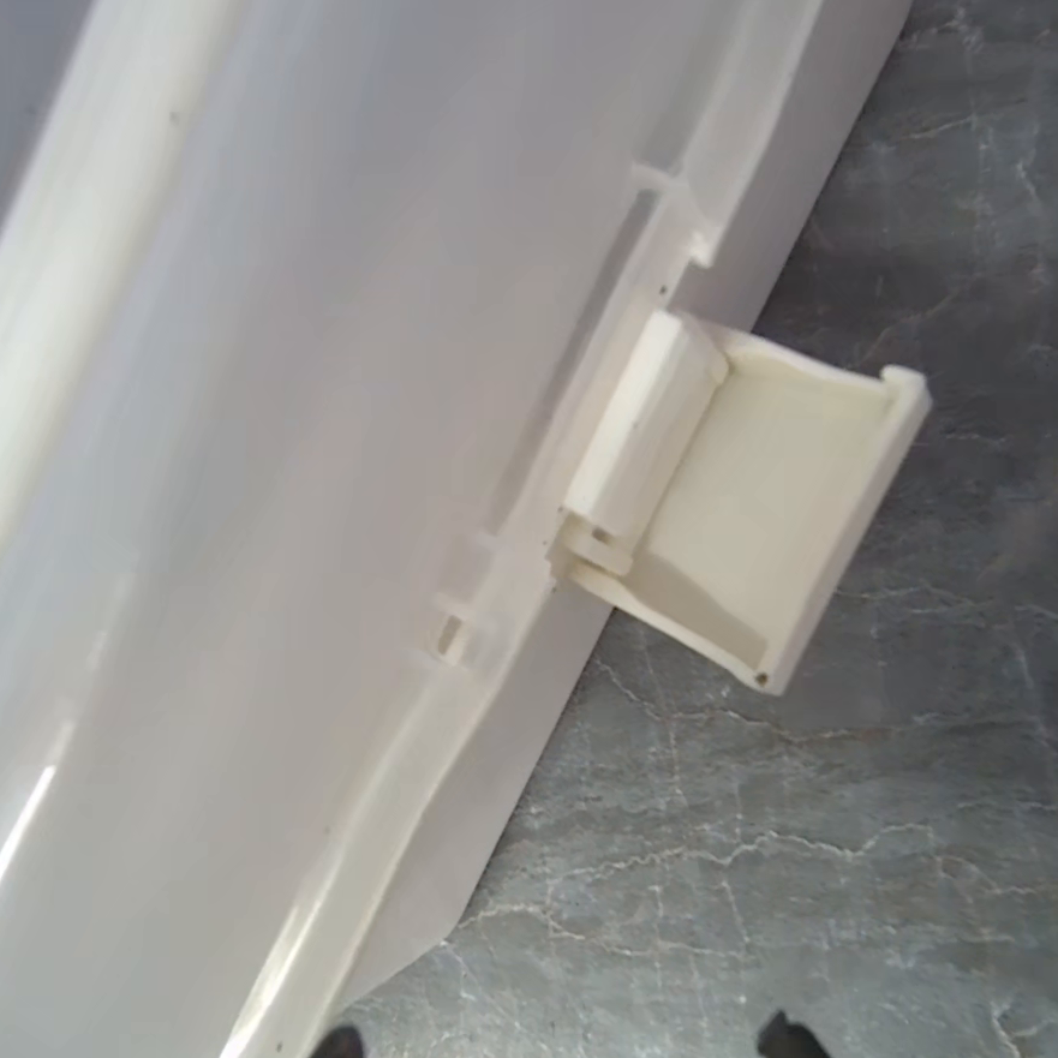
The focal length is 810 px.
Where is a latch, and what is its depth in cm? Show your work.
Position in the image: (749, 447)
Endpoints: (605, 411), (859, 542)
Size in pixels = sqrt((859 - 605)**2 + (542 - 411)**2) = 286 px
Physical size ~ 4.1 cm
Depth = focal length * physical size / size in pixels = 810 * 4.1 / 286 = 11.6 cm
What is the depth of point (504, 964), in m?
0.20
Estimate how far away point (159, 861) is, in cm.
8.8
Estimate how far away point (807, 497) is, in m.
0.12
